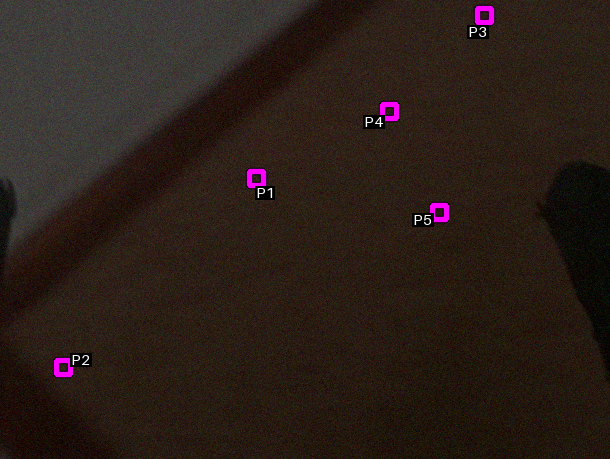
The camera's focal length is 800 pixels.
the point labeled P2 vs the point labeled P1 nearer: point labeled P2
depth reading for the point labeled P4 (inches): 9.6
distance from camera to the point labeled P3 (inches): 10.5
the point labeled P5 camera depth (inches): 8.6
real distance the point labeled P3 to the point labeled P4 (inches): 2.1
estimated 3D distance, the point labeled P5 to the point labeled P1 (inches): 2.1
